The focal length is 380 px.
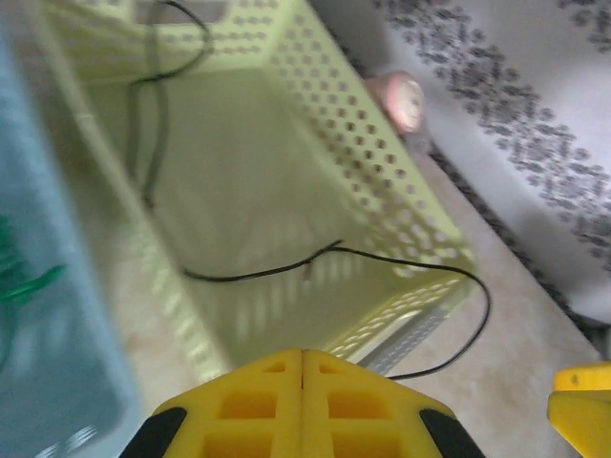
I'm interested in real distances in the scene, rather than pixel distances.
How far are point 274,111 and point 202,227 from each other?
0.489 feet

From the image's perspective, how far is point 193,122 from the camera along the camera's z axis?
0.31m

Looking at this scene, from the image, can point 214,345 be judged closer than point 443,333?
Yes

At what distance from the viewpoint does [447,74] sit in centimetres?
46.4

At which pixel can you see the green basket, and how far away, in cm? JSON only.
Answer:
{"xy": [381, 161], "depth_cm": 31.3}

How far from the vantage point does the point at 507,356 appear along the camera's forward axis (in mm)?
375

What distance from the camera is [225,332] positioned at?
0.25 meters

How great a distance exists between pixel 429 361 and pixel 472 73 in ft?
1.11

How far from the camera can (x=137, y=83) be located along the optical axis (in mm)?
303

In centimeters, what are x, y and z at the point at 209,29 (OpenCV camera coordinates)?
(-7.3, -16.6, 30.5)

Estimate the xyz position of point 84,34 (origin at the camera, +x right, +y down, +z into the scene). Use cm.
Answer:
(-14.4, -13.2, 24.9)

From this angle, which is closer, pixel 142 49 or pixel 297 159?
pixel 142 49

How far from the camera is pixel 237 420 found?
0.06 metres

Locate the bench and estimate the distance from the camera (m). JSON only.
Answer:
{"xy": [520, 329], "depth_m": 0.402}

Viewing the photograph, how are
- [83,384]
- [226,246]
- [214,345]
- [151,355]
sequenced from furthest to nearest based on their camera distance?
[226,246] → [151,355] → [83,384] → [214,345]

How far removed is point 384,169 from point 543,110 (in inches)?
9.69

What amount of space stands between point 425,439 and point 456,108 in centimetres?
49.7

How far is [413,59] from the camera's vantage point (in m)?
0.48

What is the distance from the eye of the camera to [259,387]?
0.07 metres
